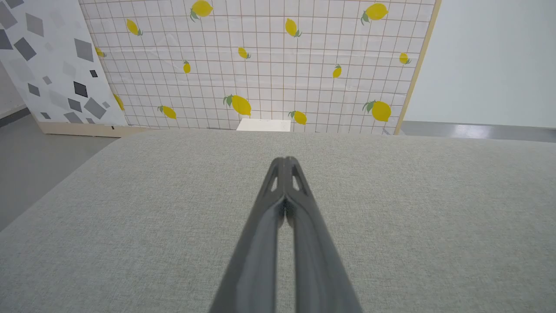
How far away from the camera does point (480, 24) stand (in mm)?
838

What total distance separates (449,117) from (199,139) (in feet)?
4.086

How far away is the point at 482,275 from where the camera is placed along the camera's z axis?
0.186 meters

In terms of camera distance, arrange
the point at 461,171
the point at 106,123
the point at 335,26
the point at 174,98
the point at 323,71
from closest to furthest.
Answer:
1. the point at 461,171
2. the point at 335,26
3. the point at 323,71
4. the point at 174,98
5. the point at 106,123

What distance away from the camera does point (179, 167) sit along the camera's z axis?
33.5 centimetres

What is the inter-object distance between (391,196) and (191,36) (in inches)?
33.67

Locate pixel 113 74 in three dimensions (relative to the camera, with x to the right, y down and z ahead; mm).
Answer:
(-708, -321, 907)

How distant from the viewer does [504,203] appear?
0.847 ft

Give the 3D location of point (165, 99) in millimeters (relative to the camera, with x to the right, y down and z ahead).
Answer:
(-500, -222, 958)

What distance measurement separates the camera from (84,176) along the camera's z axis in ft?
1.060

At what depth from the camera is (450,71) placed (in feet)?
3.134

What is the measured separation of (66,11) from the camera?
770 millimetres

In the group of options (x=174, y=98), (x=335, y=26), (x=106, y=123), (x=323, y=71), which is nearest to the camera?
(x=335, y=26)

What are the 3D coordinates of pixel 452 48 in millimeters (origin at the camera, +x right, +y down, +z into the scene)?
(770, -440, 902)

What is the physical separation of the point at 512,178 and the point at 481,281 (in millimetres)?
218

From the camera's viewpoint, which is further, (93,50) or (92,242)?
(93,50)

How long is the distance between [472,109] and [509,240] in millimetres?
1150

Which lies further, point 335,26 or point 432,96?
point 432,96

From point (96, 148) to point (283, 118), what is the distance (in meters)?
0.940

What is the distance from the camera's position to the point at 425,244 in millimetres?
214

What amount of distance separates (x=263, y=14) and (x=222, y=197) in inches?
27.89

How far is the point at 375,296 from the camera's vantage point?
177 millimetres

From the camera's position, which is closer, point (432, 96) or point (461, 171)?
point (461, 171)
